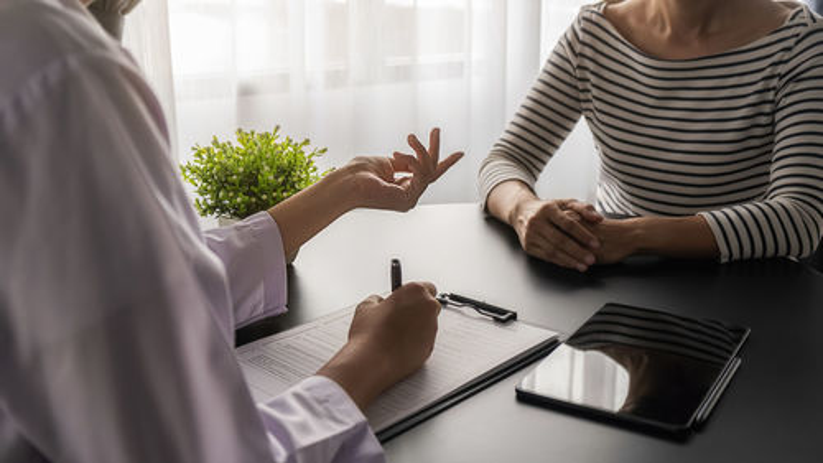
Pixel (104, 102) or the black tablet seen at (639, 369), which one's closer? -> pixel (104, 102)
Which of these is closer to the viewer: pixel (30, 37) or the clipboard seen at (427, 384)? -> pixel (30, 37)
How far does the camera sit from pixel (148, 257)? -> ~735 mm
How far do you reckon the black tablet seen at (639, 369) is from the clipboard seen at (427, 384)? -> ~184 mm
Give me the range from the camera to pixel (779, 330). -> ~1122 mm
